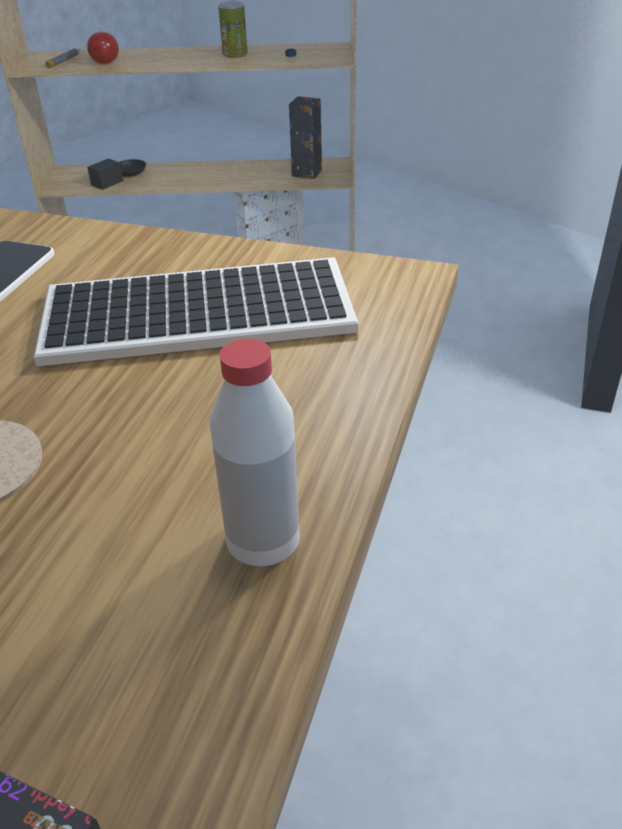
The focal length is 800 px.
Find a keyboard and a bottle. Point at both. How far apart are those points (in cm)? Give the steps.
Keyboard: at (193, 311), depth ≈ 77.4 cm
Bottle: at (254, 457), depth ≈ 48.5 cm
Difference across the image ≈ 14.9 cm
Depth difference = 77.4 - 48.5 = 28.9 cm
Total distance = √(difference across the image² + depth difference²) = √(14.9² + 28.9²) = 32.5 cm
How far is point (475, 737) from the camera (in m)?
1.310
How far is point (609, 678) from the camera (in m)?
1.387
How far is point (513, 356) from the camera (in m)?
2.127
